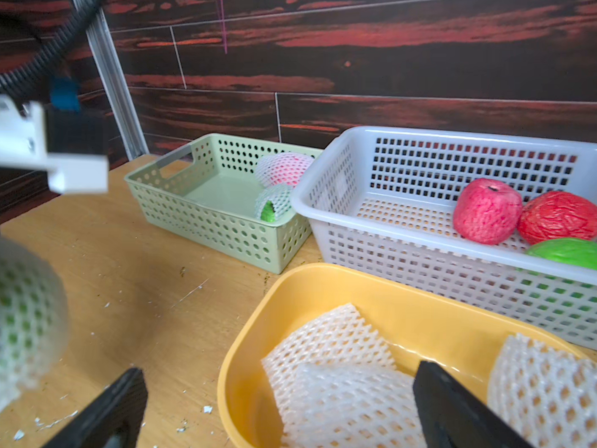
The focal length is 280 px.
1. Leave the rightmost of the two items and take the other. Which one gets taken, the deeper red apple at column 560, row 218 or the netted pink apple at column 284, row 169?
The netted pink apple.
2. If the netted pink apple at column 284, row 169 were in the middle of the frame, which direction, right or left, would the camera turn to put the deeper red apple at column 560, row 218 there instead?
Right.
3. When packing items in order from the camera's right side to its left side, would the gripper be packed before the pinkish-red apple at column 487, row 217?
No.
4. Which side of the pinkish-red apple at column 487, row 217 do I put my fingers on to slide it farther from the gripper, right or left, in the camera view?
Left.
